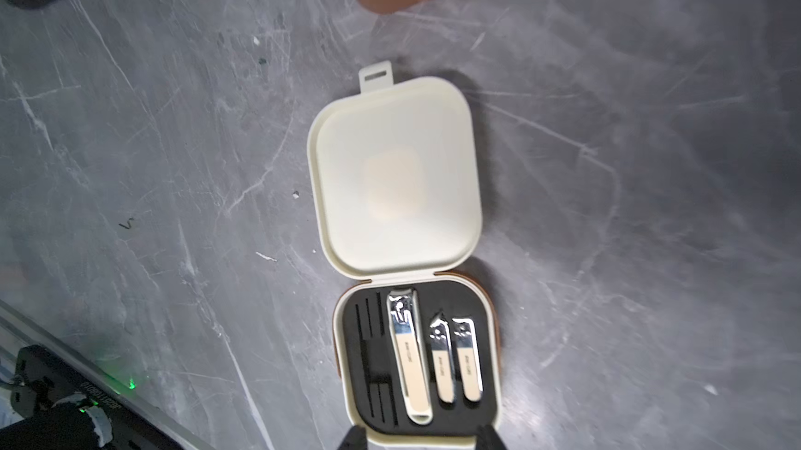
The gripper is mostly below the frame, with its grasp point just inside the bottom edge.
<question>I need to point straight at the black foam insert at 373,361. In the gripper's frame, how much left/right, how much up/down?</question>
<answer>left 2.2 centimeters, then down 6.2 centimeters</answer>
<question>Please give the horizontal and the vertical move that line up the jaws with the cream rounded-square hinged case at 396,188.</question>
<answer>left 0.6 centimeters, then up 4.0 centimeters</answer>
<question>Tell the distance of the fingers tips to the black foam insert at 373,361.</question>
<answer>12.3 centimeters</answer>
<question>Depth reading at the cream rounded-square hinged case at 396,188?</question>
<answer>20.7 centimeters</answer>
